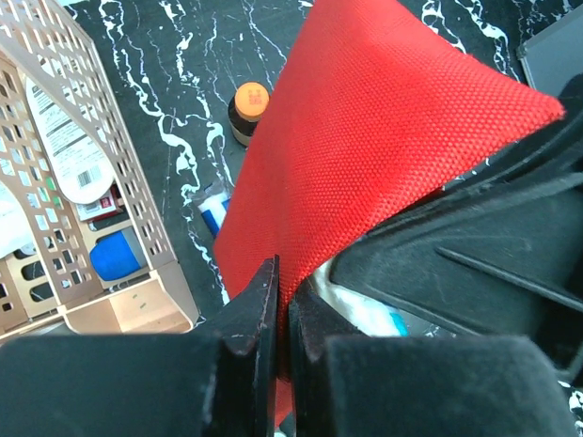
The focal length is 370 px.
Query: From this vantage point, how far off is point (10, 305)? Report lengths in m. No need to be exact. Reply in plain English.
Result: Roughly 0.36 m from the viewpoint.
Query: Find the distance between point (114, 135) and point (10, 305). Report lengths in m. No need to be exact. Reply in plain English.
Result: It comes to 0.20 m.
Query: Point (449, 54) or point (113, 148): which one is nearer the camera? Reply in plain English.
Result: The nearer one is point (449, 54).
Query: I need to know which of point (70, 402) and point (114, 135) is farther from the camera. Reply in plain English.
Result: Point (114, 135), I'd say.
